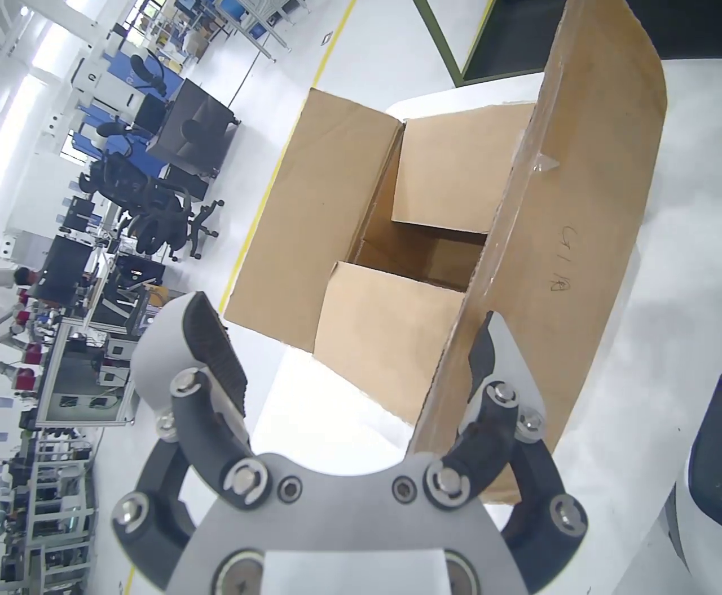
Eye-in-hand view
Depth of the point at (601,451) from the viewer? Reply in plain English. Depth: 0.8 feet.
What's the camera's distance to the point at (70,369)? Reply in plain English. It's 8.8 feet away.
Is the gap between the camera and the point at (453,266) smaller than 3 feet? Yes
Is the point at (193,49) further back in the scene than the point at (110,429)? Yes
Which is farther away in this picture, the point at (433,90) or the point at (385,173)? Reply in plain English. The point at (433,90) is further away.
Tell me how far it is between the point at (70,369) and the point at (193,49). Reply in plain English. 18.6 feet
